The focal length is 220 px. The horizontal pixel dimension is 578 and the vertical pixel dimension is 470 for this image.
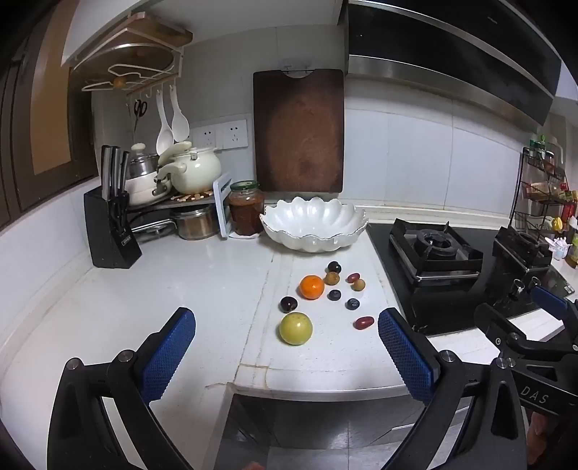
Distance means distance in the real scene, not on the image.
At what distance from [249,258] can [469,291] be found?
1.706 ft

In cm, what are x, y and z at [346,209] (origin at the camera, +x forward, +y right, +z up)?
(65.0, 18.1, 10.8)

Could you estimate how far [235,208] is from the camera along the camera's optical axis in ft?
1.930

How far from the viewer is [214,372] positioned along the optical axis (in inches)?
10.38

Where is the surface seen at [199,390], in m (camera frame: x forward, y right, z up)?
(0.236, -0.116, -0.194)

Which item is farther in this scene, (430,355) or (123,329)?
(123,329)

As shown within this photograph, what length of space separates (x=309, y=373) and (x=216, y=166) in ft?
1.911

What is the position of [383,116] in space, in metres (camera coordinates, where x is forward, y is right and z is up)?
(0.556, 0.301, 0.399)

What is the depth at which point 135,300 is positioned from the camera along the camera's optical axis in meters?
0.391

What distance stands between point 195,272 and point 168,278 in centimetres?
7.1

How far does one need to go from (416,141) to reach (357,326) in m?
0.616

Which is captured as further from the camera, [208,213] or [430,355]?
[208,213]

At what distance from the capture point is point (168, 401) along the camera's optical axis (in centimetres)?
21.2

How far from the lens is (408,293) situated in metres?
0.377

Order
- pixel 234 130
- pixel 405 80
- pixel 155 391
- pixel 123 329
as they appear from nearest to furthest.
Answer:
pixel 155 391
pixel 123 329
pixel 405 80
pixel 234 130

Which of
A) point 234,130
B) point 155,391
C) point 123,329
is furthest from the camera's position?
point 234,130

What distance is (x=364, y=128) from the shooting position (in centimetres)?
58.5

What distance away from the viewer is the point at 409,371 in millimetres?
69

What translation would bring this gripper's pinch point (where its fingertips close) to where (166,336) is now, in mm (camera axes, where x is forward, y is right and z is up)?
(-51, -51, -4)

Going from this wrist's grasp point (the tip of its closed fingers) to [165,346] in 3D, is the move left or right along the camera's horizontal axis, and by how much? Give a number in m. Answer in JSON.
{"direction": "left", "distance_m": 0.050}

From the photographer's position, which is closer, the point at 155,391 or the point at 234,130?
the point at 155,391

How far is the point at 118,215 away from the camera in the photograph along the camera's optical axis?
445 millimetres

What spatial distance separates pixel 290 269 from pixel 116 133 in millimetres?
794

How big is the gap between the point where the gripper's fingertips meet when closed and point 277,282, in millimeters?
316

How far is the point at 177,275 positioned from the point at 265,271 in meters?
0.210

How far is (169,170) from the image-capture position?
1.649ft

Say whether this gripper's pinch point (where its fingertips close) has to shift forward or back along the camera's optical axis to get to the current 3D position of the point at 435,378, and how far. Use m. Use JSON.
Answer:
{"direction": "back", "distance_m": 0.077}
